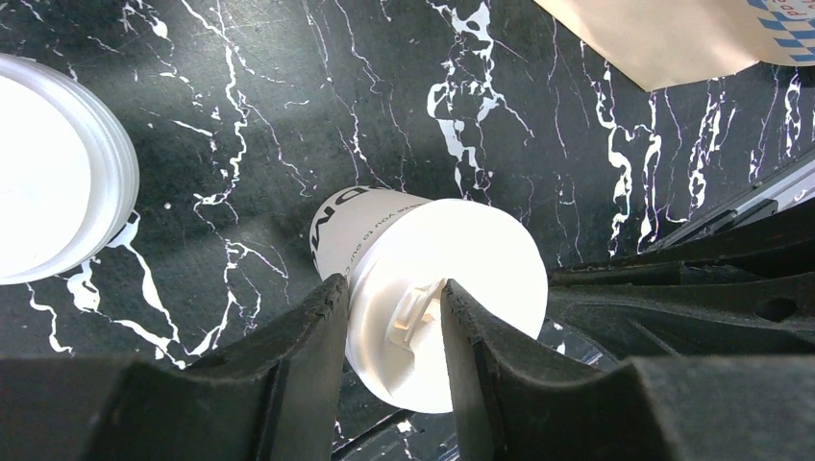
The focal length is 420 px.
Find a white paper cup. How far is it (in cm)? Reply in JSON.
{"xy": [400, 240], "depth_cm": 14.3}
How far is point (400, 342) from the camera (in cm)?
14.6
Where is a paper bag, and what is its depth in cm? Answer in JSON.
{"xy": [675, 42], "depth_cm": 26.4}
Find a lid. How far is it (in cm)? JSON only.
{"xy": [43, 156], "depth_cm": 15.2}
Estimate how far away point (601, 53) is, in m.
0.298
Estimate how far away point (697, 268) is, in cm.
14.6
